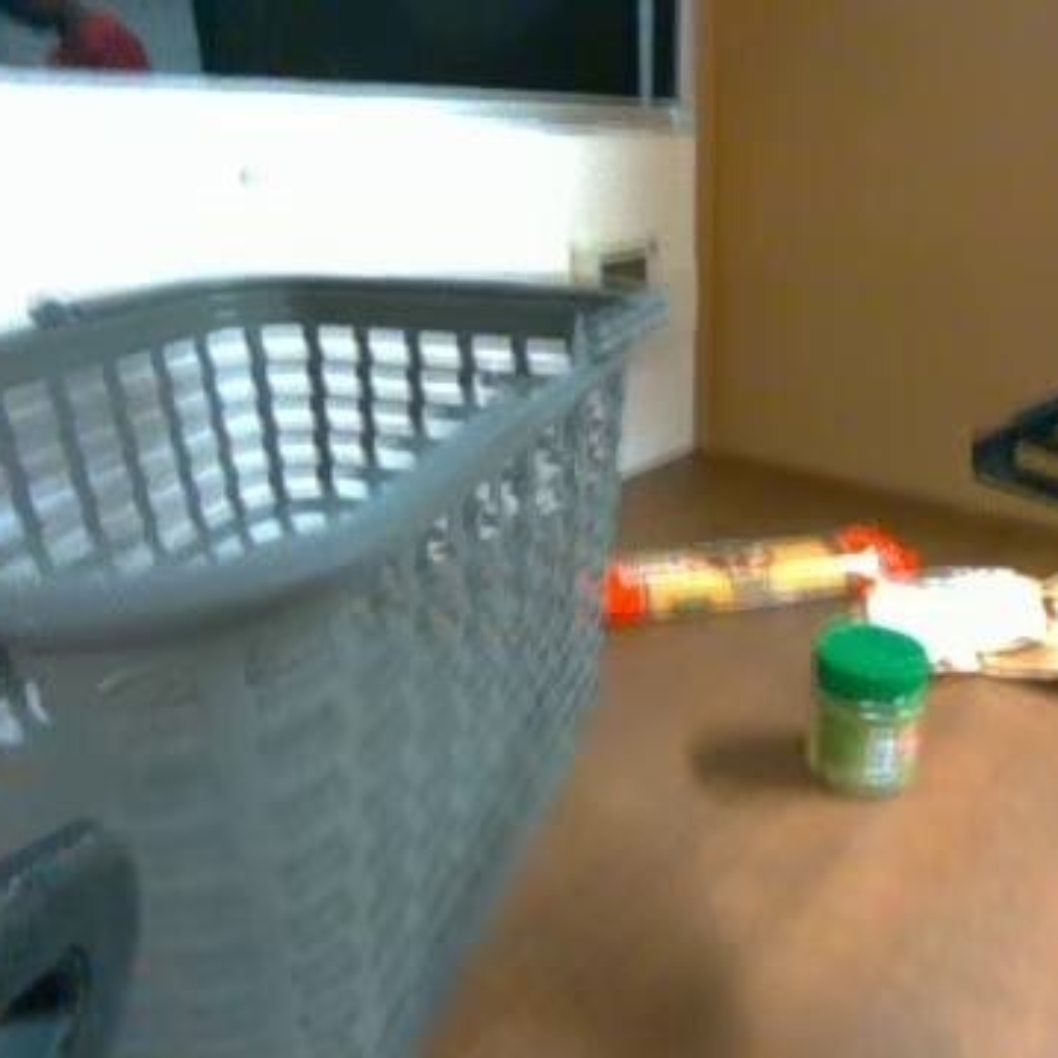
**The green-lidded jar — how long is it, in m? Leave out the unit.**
0.098

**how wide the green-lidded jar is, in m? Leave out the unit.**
0.060

